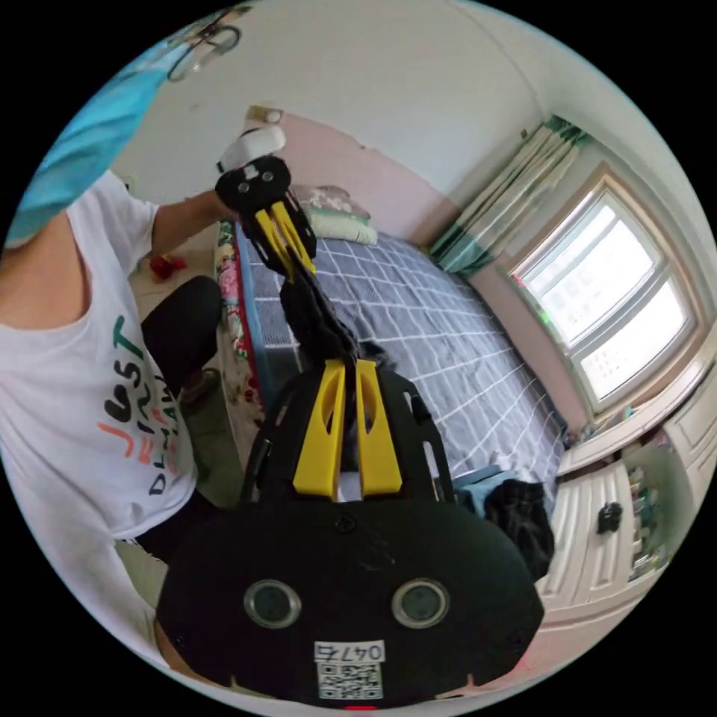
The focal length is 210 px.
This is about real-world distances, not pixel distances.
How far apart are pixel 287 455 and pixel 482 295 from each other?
217.5cm

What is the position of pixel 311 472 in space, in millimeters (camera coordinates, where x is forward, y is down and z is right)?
(62, 36, -16)

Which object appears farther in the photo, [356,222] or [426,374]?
[356,222]

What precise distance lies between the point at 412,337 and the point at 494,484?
656 millimetres

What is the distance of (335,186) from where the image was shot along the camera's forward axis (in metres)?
1.070

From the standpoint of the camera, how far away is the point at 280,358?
1.778 ft

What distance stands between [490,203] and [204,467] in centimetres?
254.6

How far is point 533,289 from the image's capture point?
5.133ft

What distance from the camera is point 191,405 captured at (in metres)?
0.685

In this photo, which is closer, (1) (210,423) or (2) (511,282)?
(1) (210,423)

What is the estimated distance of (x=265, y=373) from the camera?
501mm

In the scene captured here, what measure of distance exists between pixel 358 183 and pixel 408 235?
2.364 feet

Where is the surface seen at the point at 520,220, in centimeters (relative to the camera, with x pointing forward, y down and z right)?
(124.5, -123.3, 137.2)

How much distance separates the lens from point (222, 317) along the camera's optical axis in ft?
1.762

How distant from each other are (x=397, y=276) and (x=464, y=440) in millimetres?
929

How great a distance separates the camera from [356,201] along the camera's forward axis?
48.53 inches

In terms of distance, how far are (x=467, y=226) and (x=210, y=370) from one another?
7.023 ft

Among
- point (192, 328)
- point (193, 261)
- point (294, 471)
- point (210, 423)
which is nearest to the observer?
point (294, 471)

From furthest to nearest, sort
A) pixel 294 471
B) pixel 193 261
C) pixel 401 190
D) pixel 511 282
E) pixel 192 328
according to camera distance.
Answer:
1. pixel 511 282
2. pixel 401 190
3. pixel 193 261
4. pixel 192 328
5. pixel 294 471

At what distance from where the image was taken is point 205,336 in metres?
0.480

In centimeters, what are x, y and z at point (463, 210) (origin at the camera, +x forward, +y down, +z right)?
(155.3, -145.5, 97.3)

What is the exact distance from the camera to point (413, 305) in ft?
3.467

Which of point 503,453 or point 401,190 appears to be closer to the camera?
point 503,453
